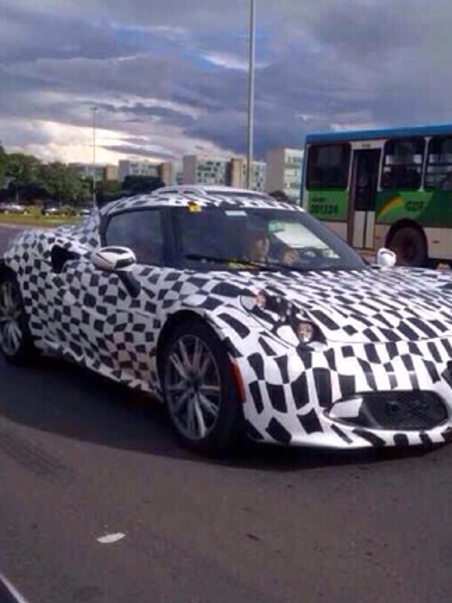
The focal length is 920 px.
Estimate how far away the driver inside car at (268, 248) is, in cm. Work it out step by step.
Endpoints: (248, 253), (297, 253)
True span ≈ 30.3 cm
Apparent span = 297 - 248 = 49 px
Depth = focal length * true span / apparent span = 920 * 30.3 / 49 = 568.9 cm
